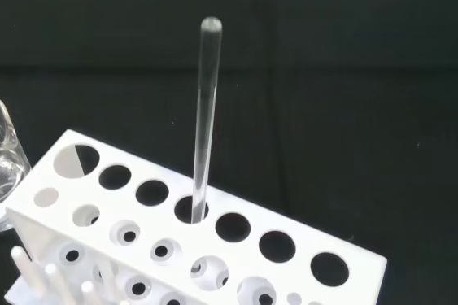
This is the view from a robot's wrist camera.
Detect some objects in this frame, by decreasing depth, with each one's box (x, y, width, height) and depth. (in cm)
1. white test tube rack: [5, 130, 381, 175]; 30.6 cm
2. glass stirring rod: [191, 17, 31, 207]; 18.3 cm

